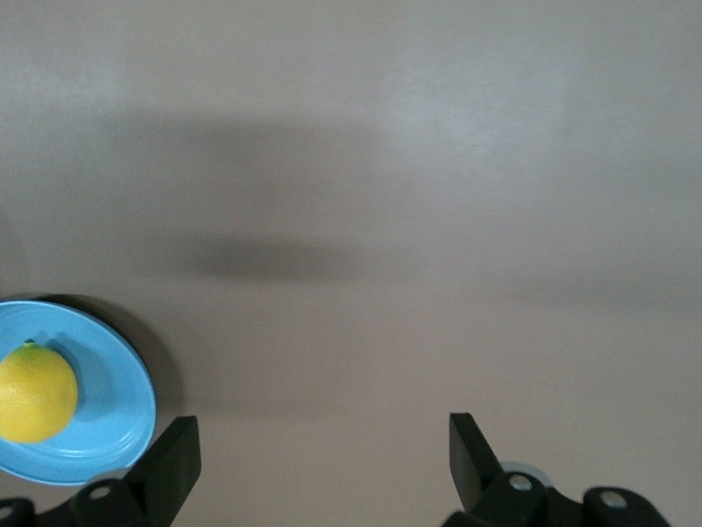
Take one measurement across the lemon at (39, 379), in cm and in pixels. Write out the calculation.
Physical size ≈ 8.1 cm
Edges: (39, 345), (39, 441)
Apparent size = 441 - 345 = 96 px
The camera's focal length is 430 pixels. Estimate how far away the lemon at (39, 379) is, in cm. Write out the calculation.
Depth = focal length * physical size / apparent size = 430 * 8.1 / 96 = 36.3 cm
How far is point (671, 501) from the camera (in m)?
0.448
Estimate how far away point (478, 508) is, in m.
0.093
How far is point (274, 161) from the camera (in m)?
0.343
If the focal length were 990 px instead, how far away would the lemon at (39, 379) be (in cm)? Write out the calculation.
Depth = focal length * physical size / apparent size = 990 * 8.1 / 96 = 83.5 cm
